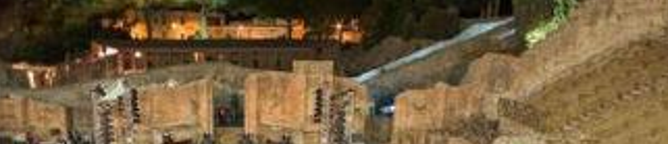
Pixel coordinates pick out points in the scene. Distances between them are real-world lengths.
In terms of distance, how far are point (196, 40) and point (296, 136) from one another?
66.9 feet

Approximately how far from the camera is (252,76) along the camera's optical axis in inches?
1008

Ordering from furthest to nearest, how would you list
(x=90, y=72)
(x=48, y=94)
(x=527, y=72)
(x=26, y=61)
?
(x=26, y=61), (x=90, y=72), (x=48, y=94), (x=527, y=72)

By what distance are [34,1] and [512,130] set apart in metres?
35.1

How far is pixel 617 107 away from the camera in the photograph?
64.1 feet

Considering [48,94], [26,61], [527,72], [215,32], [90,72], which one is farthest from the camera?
[215,32]

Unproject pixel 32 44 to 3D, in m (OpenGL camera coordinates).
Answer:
(-16.20, 1.47, -42.24)

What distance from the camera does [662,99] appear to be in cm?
1889

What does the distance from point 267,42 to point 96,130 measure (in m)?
21.8

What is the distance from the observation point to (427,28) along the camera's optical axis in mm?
39079

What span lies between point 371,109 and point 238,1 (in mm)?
35687

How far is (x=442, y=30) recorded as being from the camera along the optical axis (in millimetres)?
38900

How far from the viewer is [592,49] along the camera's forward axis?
24213mm

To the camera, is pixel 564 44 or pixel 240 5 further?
pixel 240 5

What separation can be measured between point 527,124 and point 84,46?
31.0m

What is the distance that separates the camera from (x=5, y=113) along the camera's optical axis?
25.6 metres

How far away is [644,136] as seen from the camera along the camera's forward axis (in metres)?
16.8

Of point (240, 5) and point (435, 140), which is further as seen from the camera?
point (240, 5)

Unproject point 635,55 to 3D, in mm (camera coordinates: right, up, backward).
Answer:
(7974, 433, -22827)

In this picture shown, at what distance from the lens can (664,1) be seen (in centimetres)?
2370

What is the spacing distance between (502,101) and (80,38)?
1162 inches

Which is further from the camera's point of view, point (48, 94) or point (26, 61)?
point (26, 61)

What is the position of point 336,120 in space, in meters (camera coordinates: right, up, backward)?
(0.02, -1.48, -25.27)
